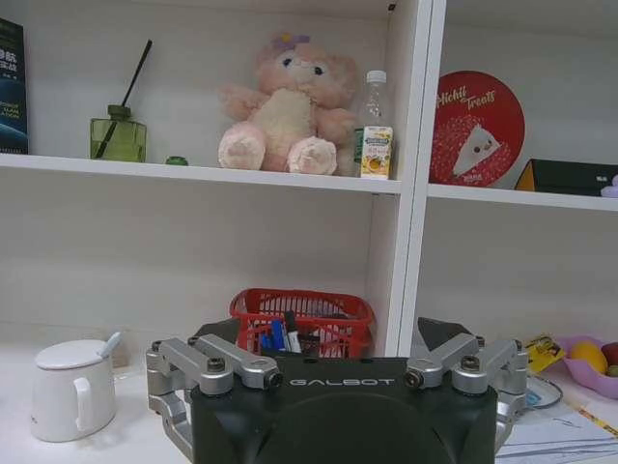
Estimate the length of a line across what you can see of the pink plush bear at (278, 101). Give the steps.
Physical size ~ 21.9 cm
Edges: (222, 98), (344, 106)
Size in the image = sqrt((344 - 222)**2 + (106 - 98)**2) = 122 px
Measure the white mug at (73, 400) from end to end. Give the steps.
Physical size ~ 11.7 cm
Edges: (73, 341), (73, 439)
Size in the image = 439 - 341 = 98 px
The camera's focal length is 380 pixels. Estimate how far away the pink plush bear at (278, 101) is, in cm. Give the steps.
Distance = focal length * physical size / size in the image = 380 * 21.9 / 122 = 68.2 cm
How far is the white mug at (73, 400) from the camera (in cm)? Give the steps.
Distance = focal length * physical size / size in the image = 380 * 11.7 / 98 = 45.4 cm
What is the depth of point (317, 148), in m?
0.56
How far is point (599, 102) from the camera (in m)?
0.75
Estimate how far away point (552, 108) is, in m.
0.75
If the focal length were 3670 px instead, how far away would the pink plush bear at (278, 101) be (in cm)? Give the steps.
Distance = focal length * physical size / size in the image = 3670 * 21.9 / 122 = 658.8 cm
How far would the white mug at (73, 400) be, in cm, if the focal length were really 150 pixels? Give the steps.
Distance = focal length * physical size / size in the image = 150 * 11.7 / 98 = 17.9 cm
